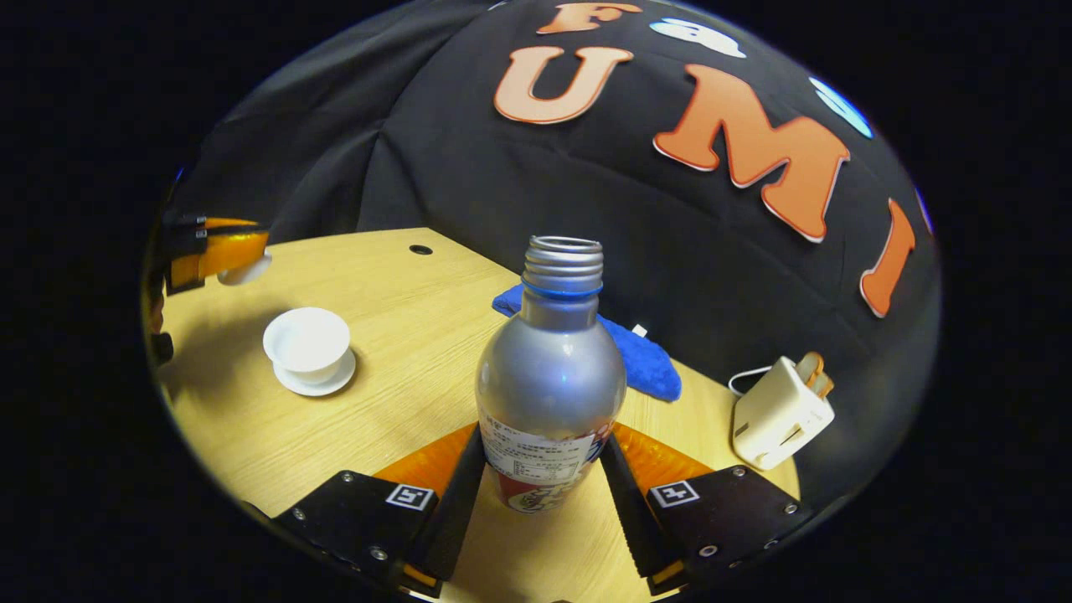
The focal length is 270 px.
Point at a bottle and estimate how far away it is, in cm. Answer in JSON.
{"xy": [553, 367], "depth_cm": 8.2}
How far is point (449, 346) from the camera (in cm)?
30.0
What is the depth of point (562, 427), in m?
0.080
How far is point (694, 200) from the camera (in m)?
0.351
